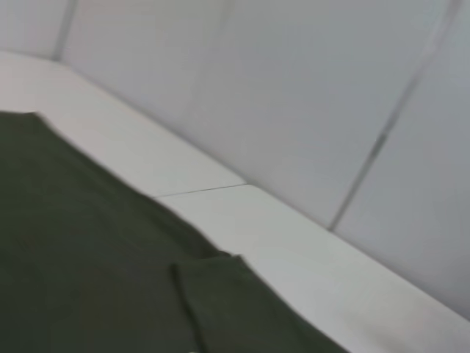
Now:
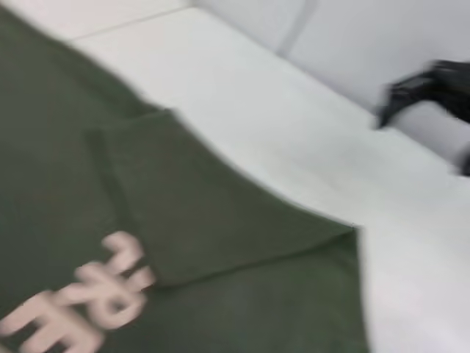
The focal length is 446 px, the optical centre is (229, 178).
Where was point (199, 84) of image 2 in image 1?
[259, 241]
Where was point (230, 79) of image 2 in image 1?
[286, 240]
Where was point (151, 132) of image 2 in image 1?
[218, 271]
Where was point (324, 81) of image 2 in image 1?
[374, 255]
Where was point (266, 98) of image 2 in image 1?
[320, 260]
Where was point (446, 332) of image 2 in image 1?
out of view
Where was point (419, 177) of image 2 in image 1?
out of view
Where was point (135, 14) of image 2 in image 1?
[206, 183]
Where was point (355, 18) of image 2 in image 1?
[400, 200]
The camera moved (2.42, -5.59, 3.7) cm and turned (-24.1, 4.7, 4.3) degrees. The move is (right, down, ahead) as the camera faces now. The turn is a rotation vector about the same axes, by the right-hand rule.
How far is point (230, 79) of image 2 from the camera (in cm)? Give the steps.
Same point in image 1: (286, 240)
Lens distortion: small
With the camera's turn undone = (286, 240) rotated by (24.1, -4.7, -4.3) degrees = (247, 46)
Shift in y = 46 - 79 = -33 px
Pixels from centre = 46 - 178 = -132 px
Depth = (focal length × move down - pixels from centre × move ahead) / shift = (446 × (-5.59) - (-132) × 3.7) / (-33) = (-2493.14 - (-488.4)) / (-33) = -2004.74 / (-33) = 60.7 cm
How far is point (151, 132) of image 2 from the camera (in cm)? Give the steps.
Same point in image 1: (218, 271)
Lens distortion: small
With the camera's turn undone = (218, 271) rotated by (24.1, -4.7, -4.3) degrees = (181, 83)
Shift in y = 83 - 132 = -49 px
Pixels from centre = 83 - 178 = -95 px
Depth = (focal length × move down - pixels from centre × move ahead) / shift = (446 × (-5.59) - (-95) × 3.7) / (-49) = (-2493.14 - (-351.5)) / (-49) = -2141.64 / (-49) = 43.7 cm
